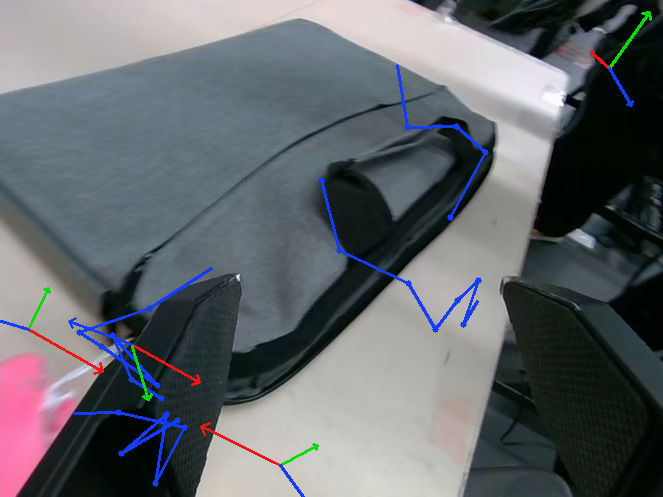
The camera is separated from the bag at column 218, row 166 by 10 inches.
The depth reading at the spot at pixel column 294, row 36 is 17 inches.
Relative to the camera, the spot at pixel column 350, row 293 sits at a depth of 10 inches.
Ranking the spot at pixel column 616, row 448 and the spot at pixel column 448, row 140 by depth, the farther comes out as the spot at pixel column 448, row 140.
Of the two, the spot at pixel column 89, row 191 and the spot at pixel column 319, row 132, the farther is the spot at pixel column 319, row 132.
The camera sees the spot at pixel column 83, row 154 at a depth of 10 inches.
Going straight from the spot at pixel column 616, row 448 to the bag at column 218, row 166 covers 10 inches.
